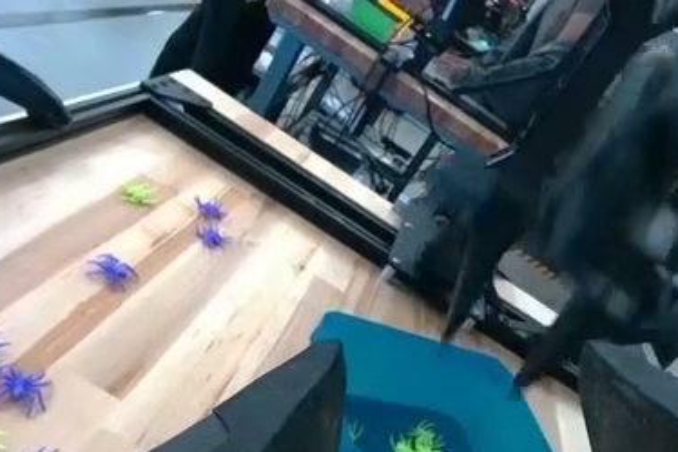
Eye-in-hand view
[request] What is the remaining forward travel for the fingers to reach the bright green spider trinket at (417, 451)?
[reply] 28.0 centimetres.
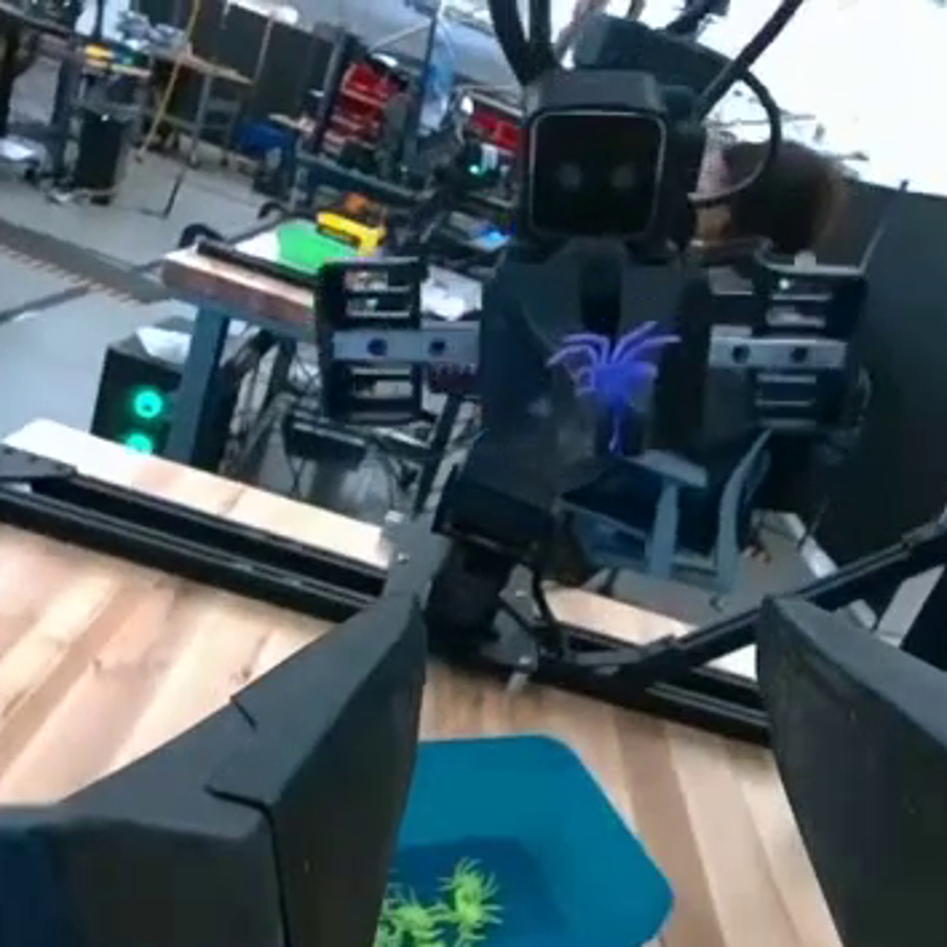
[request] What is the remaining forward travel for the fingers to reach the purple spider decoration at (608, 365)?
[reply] 15.2 centimetres.
